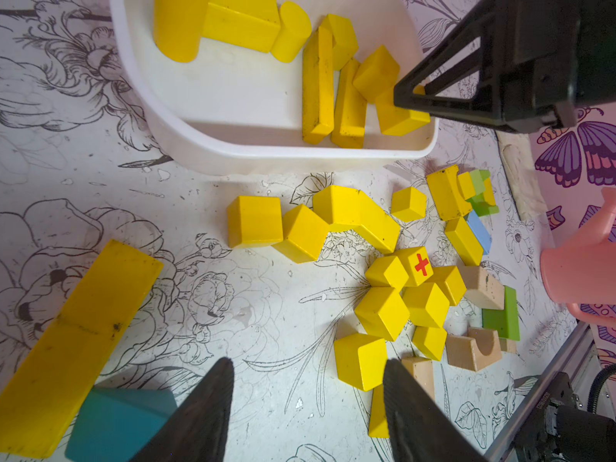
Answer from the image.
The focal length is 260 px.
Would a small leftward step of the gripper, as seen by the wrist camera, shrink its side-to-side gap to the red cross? No
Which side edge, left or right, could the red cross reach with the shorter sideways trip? Right
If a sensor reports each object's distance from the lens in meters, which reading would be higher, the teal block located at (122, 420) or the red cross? The red cross
